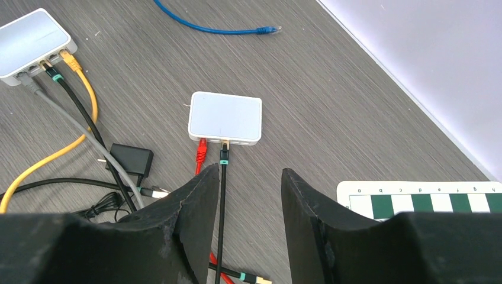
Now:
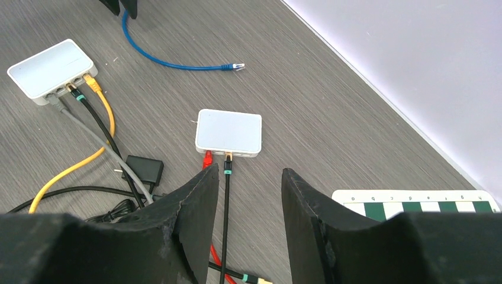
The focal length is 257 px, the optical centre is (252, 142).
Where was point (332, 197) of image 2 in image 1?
[336, 190]
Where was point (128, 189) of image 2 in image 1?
[113, 181]
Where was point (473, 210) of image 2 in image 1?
[486, 202]
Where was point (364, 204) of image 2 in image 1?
[371, 196]
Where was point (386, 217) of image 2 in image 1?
[394, 211]
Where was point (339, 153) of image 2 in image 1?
[346, 141]
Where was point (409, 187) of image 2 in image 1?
[419, 178]
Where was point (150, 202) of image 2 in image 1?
[138, 197]
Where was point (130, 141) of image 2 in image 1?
[115, 127]
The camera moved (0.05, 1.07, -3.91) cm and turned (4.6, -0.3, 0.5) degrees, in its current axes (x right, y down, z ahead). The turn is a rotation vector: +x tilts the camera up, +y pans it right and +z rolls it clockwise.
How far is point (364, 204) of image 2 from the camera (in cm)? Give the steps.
Same point in image 1: (371, 196)
Lens distortion: small
With the camera's turn undone = (371, 196) rotated by (-4.6, 0.3, -0.5) degrees = (376, 217)
Parallax in y = 217 - 204 = 13 px
Pixels from centre = 217 - 142 = 75 px
Depth = (focal length · move down - pixels from centre · move ahead) / parallax = (257 · 1.07 - 75 · (-3.91)) / 13 = (274.99 - (-293.25)) / 13 = 568.24 / 13 = 43.7 cm
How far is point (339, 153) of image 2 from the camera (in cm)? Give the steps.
Same point in image 1: (346, 141)
Lens distortion: small
With the camera's turn undone = (346, 141) rotated by (-4.6, 0.3, -0.5) degrees = (348, 161)
Parallax in x = 348 - 339 = 9 px, too small to triangulate
Estimated depth ≈ 46.0 cm
